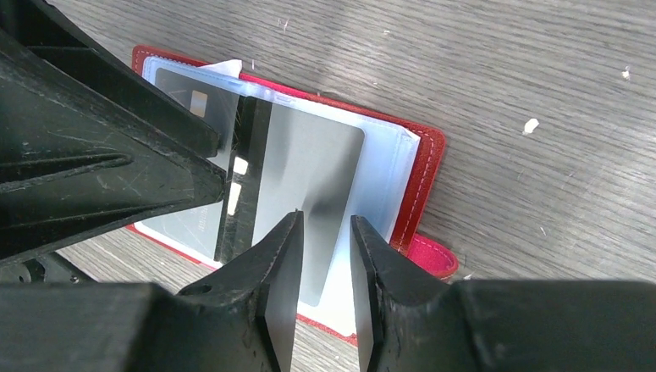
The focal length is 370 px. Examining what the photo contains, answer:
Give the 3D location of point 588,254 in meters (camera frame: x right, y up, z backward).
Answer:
(0.091, -0.024, -0.126)

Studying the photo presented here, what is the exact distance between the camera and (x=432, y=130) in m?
0.14

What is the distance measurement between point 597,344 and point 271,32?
0.507ft

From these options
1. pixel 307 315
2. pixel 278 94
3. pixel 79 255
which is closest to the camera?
pixel 278 94

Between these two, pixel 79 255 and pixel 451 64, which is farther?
pixel 79 255

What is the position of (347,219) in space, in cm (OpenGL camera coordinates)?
(0.8, -1.4, -15.1)

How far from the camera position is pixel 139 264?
0.23 m

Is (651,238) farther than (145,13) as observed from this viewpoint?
No

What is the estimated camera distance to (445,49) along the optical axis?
0.13 meters

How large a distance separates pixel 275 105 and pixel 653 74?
0.420ft

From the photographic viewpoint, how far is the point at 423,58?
0.437 feet

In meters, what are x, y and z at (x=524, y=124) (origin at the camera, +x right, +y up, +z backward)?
(0.068, 0.021, -0.125)

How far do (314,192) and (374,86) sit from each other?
0.05 meters

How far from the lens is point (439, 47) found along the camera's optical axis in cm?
13.0

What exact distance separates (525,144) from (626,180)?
0.106ft

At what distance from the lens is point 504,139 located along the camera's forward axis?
128 millimetres

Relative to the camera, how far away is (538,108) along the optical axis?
0.12 m

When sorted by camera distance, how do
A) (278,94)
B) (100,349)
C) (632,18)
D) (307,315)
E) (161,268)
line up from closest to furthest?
1. (100,349)
2. (632,18)
3. (278,94)
4. (307,315)
5. (161,268)

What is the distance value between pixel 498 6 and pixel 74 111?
136 millimetres

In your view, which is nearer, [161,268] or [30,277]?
[161,268]

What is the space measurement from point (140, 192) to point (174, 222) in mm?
67

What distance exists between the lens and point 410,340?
51 mm

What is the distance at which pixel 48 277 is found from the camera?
0.27m
